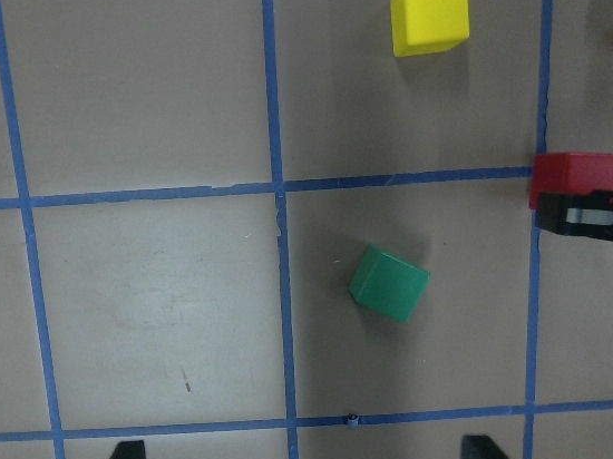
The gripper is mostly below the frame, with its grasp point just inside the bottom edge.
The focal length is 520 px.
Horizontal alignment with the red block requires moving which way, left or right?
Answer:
Right.
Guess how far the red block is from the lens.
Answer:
Around 16.8 inches.
